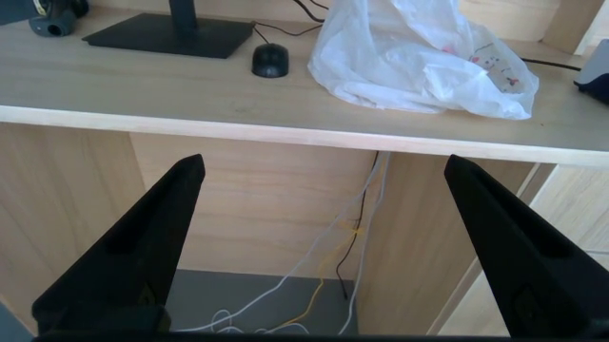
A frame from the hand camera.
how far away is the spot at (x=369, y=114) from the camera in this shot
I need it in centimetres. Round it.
The distance from the camera to the spot at (x=369, y=114) is 34 cm.
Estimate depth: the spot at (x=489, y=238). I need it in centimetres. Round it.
The spot at (x=489, y=238) sits 10 cm from the camera.
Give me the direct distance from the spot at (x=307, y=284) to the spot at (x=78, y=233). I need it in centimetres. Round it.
Between the spot at (x=307, y=284) and the spot at (x=78, y=233), the distance is 74 cm.
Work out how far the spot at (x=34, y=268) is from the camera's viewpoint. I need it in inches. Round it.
Measured from the camera, the spot at (x=34, y=268) is 23 in away.
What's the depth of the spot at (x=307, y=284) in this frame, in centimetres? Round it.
The estimated depth of the spot at (x=307, y=284) from the camera is 114 cm.
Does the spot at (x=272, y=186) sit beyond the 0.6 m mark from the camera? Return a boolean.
True
